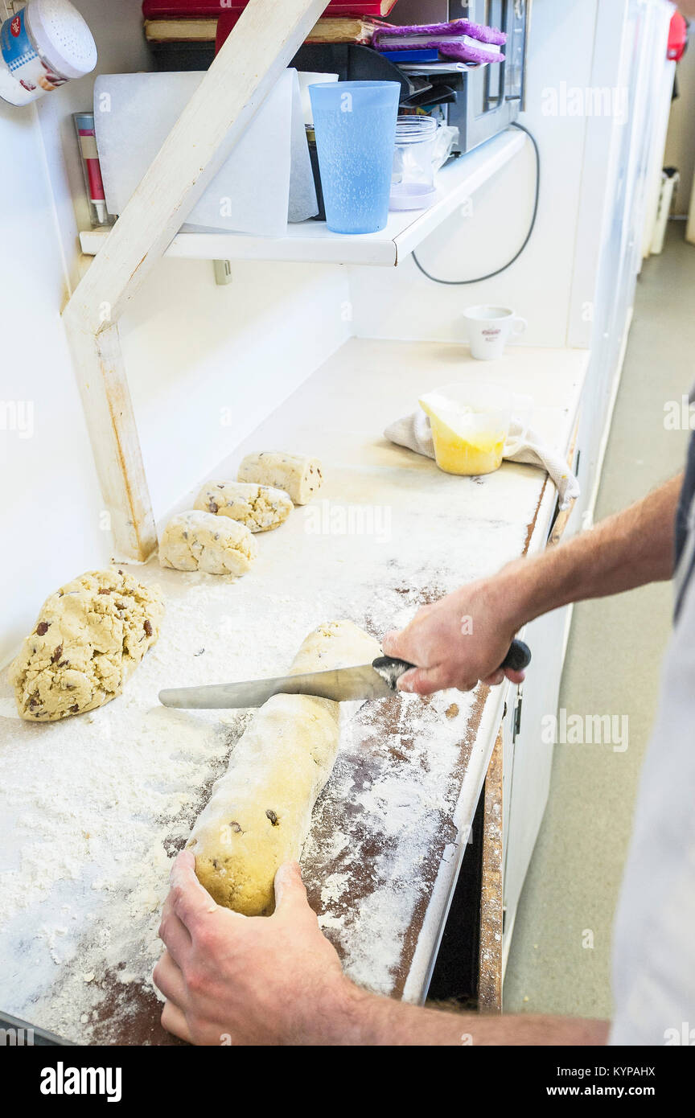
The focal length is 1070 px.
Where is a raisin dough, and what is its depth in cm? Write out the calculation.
Location: (275, 780)
Opposite edges: (219, 903), (347, 622)
Size in pixels = sqrt((347 - 219)^2 + (903 - 622)^2) = 309 px
Physical size ≈ 25.2 cm
Depth = focal length * physical size / size in pixels = 1070 * 25.2 / 309 = 87.3 cm
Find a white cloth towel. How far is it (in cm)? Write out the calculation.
Location: (516, 453)
Opposite edges: (392, 424), (576, 478)
Size in pixels = sqrt((576 - 392)^2 + (478 - 424)^2) = 192 px
Physical size ≈ 24.9 cm
Depth = focal length * physical size / size in pixels = 1070 * 24.9 / 192 = 138.8 cm
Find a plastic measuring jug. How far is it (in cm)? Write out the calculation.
Location: (474, 425)
Opposite edges: (433, 435), (530, 412)
Size in pixels = sqrt((530 - 433)^2 + (435 - 412)^2) = 100 px
Physical size ≈ 12.9 cm
Depth = focal length * physical size / size in pixels = 1070 * 12.9 / 100 = 138.0 cm
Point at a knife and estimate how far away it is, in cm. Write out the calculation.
Location: (314, 684)
Opposite edges: (160, 701), (528, 658)
Size in pixels = sqrt((528 - 160)^2 + (701 - 658)^2) = 371 px
Physical size ≈ 33.1 cm
Depth = focal length * physical size / size in pixels = 1070 * 33.1 / 371 = 95.5 cm
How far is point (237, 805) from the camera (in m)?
0.854
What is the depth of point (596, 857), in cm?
166.6
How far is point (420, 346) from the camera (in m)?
1.853
